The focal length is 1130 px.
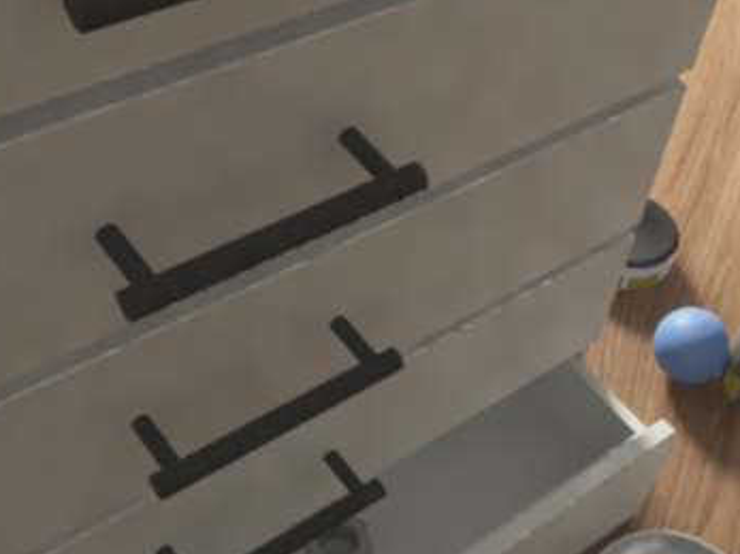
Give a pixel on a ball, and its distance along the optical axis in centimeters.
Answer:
(692, 346), 79.4 centimeters

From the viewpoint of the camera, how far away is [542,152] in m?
0.510

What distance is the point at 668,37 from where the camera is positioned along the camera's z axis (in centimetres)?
50.8

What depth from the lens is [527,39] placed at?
44.5 cm

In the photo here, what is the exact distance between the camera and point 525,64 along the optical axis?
0.456 meters

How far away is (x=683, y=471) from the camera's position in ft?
2.565
